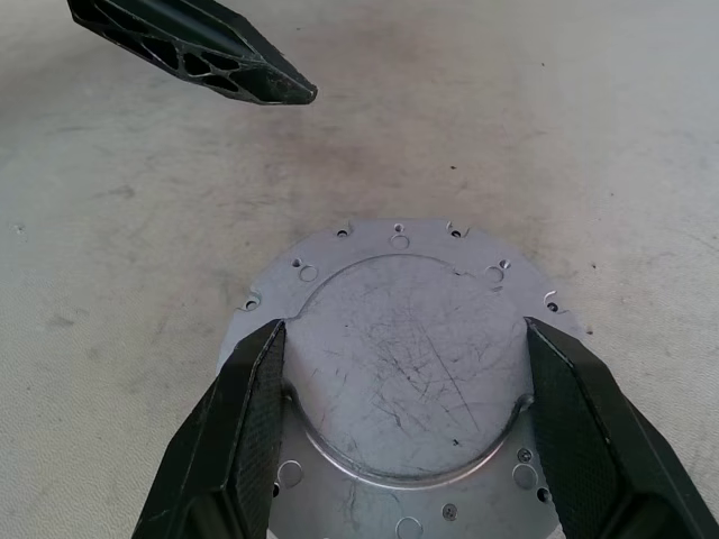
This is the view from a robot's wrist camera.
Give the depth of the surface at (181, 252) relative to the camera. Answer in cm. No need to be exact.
Approx. 13 cm.

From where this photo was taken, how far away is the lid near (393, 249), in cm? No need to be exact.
Approx. 11 cm.

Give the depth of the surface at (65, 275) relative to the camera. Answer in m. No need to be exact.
Approx. 0.13 m.

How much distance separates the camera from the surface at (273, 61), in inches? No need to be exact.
Approx. 4 in.

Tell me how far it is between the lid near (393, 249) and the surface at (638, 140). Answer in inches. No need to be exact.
Approx. 4 in.

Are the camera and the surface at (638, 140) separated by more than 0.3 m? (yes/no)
No.

